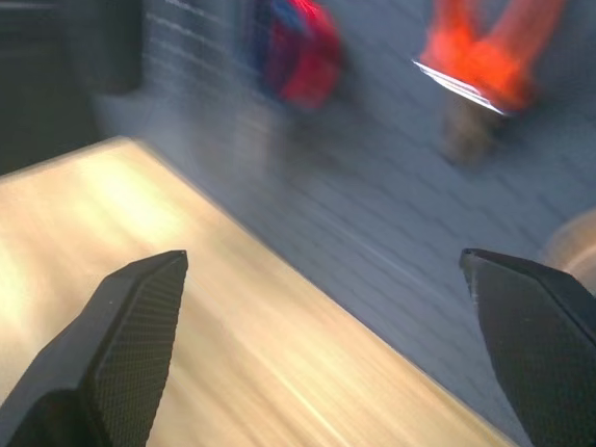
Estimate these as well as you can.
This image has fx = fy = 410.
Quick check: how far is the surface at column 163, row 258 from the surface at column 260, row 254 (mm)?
Looks like 353 mm.

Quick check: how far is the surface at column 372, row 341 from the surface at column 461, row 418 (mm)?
Looks like 92 mm.

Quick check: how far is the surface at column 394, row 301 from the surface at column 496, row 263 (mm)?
Looks like 266 mm.

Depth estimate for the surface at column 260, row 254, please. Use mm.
It's about 444 mm away.

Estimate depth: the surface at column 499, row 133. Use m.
That's 0.222 m.

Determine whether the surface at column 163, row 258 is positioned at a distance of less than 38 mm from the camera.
no

